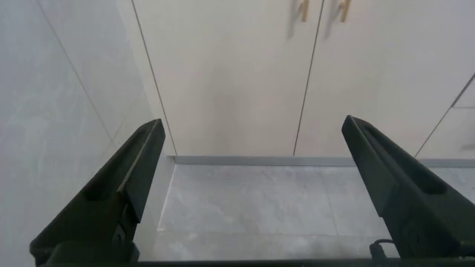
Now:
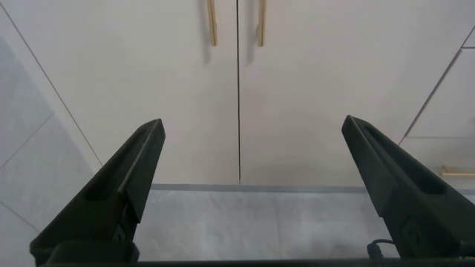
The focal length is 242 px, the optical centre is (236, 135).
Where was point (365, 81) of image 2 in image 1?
[422, 55]
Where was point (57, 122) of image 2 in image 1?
[144, 94]
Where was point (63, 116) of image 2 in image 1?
[150, 89]
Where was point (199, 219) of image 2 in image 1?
[254, 189]
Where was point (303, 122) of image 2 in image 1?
[362, 93]
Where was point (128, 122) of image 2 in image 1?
[208, 94]
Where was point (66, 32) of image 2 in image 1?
[176, 10]
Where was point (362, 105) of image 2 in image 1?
[416, 77]
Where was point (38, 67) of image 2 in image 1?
[142, 43]
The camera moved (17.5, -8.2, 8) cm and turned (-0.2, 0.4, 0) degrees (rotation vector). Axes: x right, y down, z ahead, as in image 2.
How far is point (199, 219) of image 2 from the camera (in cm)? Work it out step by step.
In image 1: (254, 189)
Lens distortion: small
With the camera's turn undone = (254, 189) rotated by (0.2, -0.4, 0) degrees = (252, 188)
Shift in x = 252 − 199 = 53 px
Pixels from centre = 252 − 236 = 16 px
Depth = (focal length × move right − pixels from centre × move ahead) / shift = (242 × 17.5 − 16 × 8) / 53 = (4235 − 128) / 53 = 4107 / 53 = 77.5 cm
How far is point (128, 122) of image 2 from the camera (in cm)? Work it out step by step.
In image 1: (208, 94)
Lens distortion: small
With the camera's turn undone = (208, 94) rotated by (0.2, -0.4, 0) degrees = (206, 93)
Shift in x = 206 − 128 = 78 px
Pixels from centre = 206 − 236 = -30 px
Depth = (focal length × move right − pixels from centre × move ahead) / shift = (242 × 17.5 − (-30) × 8) / 78 = (4235 − (-240)) / 78 = 4475 / 78 = 57.4 cm
